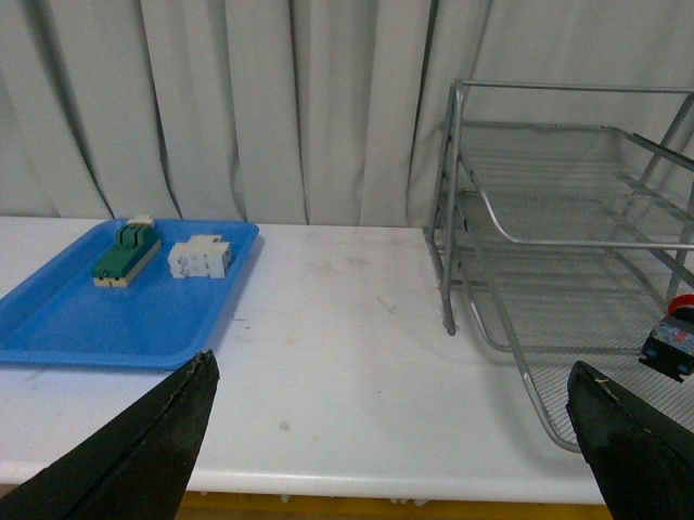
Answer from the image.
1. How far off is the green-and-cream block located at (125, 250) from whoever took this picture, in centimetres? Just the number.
59.0
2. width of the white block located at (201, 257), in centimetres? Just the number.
8.2
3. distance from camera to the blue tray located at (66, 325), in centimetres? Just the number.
51.9
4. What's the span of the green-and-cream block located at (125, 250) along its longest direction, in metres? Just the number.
0.112
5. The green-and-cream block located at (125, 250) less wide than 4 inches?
yes
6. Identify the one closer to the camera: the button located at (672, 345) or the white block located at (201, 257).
button
